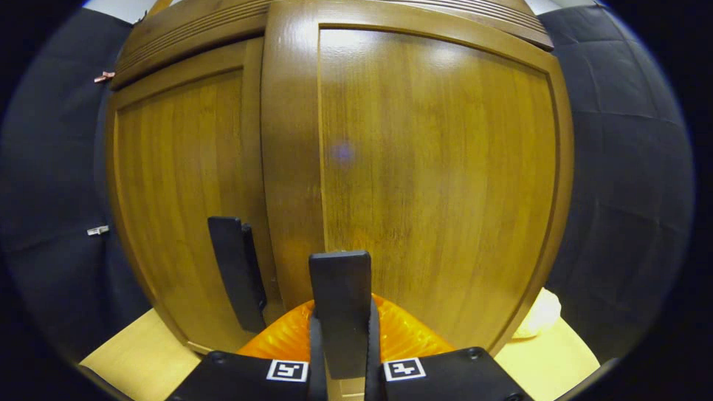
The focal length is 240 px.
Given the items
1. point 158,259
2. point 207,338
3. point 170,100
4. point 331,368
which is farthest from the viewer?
point 207,338

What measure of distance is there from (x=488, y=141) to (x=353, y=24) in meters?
0.155

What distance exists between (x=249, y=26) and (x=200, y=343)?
20.10 inches

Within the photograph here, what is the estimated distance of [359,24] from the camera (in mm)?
135

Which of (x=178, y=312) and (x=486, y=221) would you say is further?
(x=178, y=312)

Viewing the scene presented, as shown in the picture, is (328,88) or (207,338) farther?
(207,338)

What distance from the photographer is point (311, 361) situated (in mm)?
73

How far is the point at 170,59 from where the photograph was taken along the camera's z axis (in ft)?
0.485

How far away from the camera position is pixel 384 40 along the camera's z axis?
0.146 metres

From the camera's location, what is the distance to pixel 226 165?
0.184 meters

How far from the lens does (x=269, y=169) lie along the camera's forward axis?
15.3 cm

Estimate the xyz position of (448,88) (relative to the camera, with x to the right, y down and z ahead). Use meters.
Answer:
(0.076, -0.101, 0.161)

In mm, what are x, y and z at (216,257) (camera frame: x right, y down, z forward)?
(-115, 55, 167)

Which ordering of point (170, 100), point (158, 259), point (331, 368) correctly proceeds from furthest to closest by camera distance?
1. point (158, 259)
2. point (170, 100)
3. point (331, 368)

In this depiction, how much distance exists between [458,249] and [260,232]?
0.597ft

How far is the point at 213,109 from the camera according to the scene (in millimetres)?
170

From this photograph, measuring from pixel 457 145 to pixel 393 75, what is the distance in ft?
0.264

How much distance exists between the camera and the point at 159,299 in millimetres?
241

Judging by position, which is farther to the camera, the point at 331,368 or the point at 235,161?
the point at 235,161

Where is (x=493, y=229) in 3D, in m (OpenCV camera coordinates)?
(0.133, 0.032, 0.201)

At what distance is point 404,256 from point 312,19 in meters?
0.233

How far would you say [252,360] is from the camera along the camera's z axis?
0.206 feet

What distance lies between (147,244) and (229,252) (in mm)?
171
